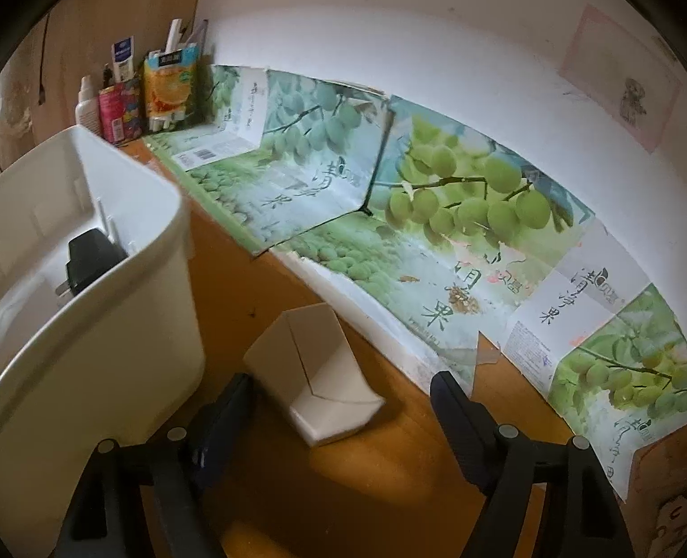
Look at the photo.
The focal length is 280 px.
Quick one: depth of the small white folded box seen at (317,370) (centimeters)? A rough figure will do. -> 10 centimeters
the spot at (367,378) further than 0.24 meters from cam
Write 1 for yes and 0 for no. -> 0
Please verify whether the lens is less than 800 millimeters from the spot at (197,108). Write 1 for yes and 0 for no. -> 1
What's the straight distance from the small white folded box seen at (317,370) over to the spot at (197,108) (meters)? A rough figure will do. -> 0.44 meters
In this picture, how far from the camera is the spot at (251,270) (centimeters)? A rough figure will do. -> 16 centimeters
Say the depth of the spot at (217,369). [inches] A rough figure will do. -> 5 inches
